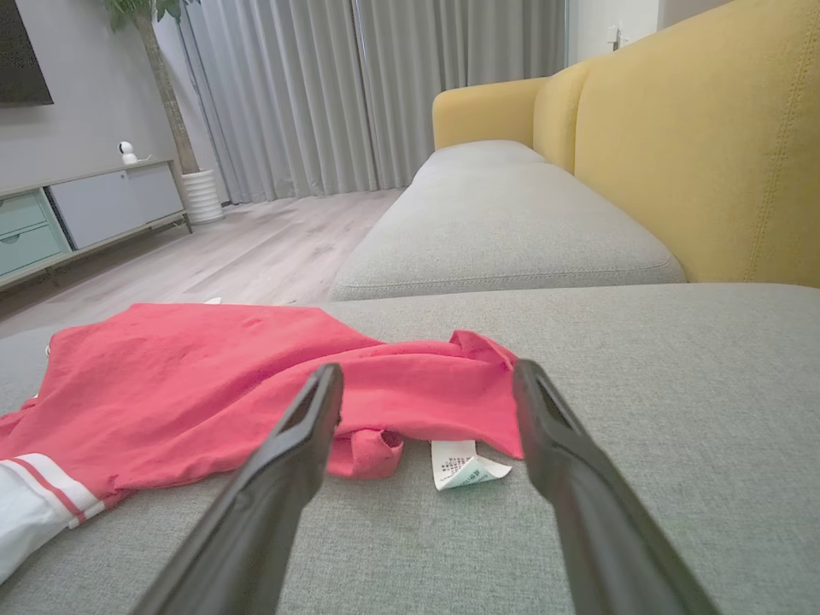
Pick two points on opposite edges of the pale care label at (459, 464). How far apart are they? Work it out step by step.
Physical span ≈ 3.6 cm
Edge pixels: (432, 466), (498, 463)
Span in the image = √((498 − 432)² + (466 − 463)²) = 66 px
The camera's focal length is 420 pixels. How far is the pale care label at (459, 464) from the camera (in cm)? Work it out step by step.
Depth = focal length × physical span ÷ span in the image = 420 × 3.6 ÷ 66 = 22.9 cm
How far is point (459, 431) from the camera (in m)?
0.232
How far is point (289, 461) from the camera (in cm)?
7.8
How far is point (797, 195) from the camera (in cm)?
47.1
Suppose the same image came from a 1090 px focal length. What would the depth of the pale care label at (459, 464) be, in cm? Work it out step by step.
Depth = focal length × physical span ÷ span in the image = 1090 × 3.6 ÷ 66 = 59.5 cm
